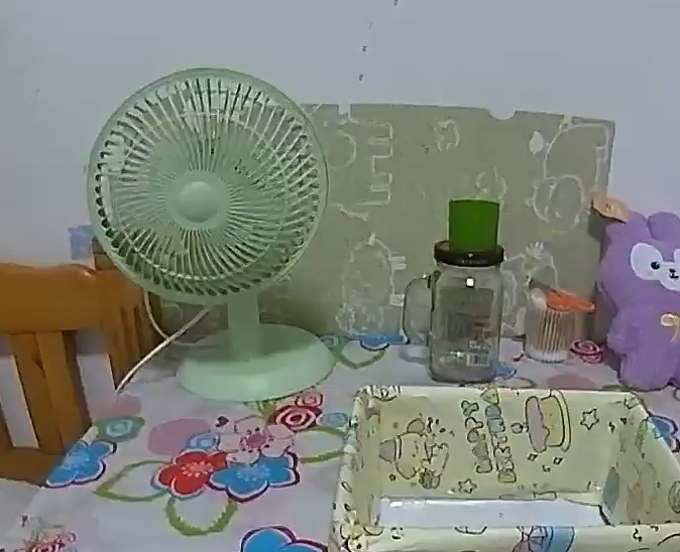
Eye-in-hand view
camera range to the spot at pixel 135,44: 71.4 cm
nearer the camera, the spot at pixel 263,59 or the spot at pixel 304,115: the spot at pixel 304,115
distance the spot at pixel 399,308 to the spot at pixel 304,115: 33.0 cm
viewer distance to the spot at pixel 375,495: 39.4 cm
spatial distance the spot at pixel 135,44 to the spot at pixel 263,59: 16.7 cm
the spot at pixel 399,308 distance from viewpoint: 77.8 cm
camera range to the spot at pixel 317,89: 71.6 cm
